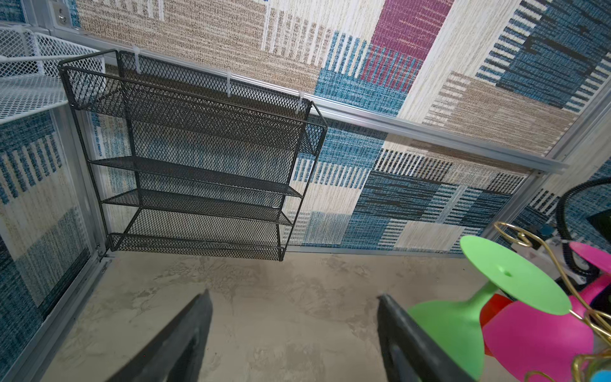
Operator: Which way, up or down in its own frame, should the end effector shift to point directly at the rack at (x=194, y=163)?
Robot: down
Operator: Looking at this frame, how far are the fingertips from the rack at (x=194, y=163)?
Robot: 17.4in
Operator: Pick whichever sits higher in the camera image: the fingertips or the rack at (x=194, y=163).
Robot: the rack at (x=194, y=163)
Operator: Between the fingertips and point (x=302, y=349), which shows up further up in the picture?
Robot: the fingertips
